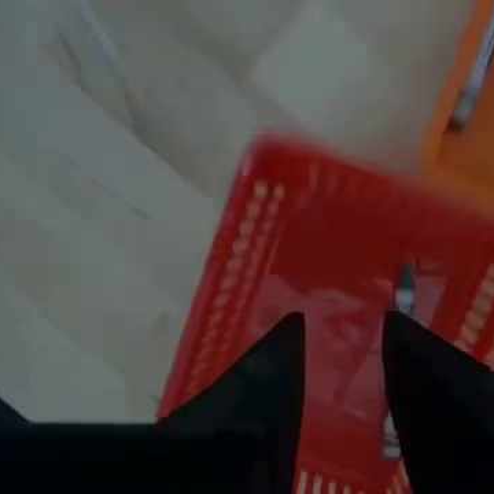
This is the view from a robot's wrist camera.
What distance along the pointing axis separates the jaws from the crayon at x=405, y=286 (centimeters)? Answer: 7 centimeters forward.
